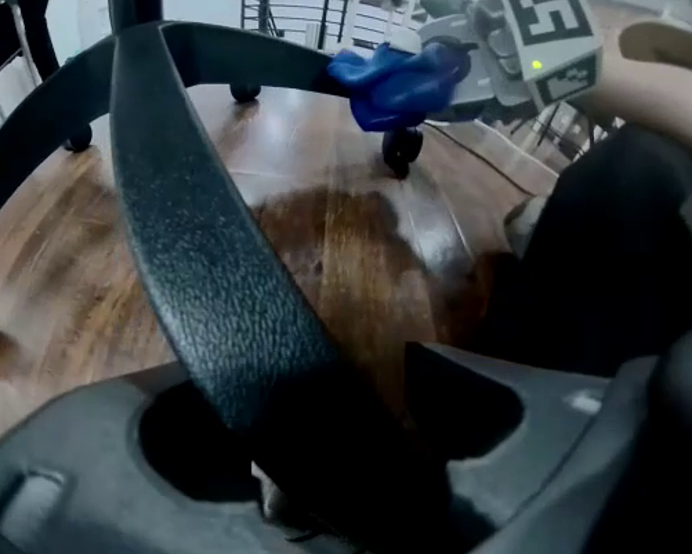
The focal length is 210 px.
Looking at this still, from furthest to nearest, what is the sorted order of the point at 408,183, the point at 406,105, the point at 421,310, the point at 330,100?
the point at 330,100 > the point at 408,183 > the point at 421,310 > the point at 406,105

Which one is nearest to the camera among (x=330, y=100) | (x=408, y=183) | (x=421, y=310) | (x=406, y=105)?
(x=406, y=105)

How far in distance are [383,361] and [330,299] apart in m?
0.063

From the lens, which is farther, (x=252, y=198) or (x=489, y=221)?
(x=489, y=221)

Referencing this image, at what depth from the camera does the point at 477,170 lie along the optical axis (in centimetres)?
41.6

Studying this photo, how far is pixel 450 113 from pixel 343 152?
0.181 m

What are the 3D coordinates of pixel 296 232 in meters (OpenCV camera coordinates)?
(-0.048, -0.042, 0.191)

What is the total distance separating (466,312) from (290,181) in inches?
9.43

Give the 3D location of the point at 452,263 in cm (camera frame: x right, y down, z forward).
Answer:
(12.1, -1.4, 22.4)

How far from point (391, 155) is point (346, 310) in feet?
0.857

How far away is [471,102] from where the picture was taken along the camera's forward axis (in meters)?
0.120

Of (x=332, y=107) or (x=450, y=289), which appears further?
(x=332, y=107)

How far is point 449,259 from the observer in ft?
0.743

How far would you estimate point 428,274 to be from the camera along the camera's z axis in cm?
20.6

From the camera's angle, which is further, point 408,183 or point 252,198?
point 408,183

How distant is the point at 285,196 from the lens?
0.209m

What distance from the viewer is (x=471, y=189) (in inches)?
13.54

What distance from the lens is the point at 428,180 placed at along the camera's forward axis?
1.028ft

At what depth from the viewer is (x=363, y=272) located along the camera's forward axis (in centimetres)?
18.8

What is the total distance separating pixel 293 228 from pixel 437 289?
0.502 feet

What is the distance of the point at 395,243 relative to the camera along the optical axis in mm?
216

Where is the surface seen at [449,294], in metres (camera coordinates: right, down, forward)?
(0.104, 0.020, 0.199)

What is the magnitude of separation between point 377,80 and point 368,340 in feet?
0.704
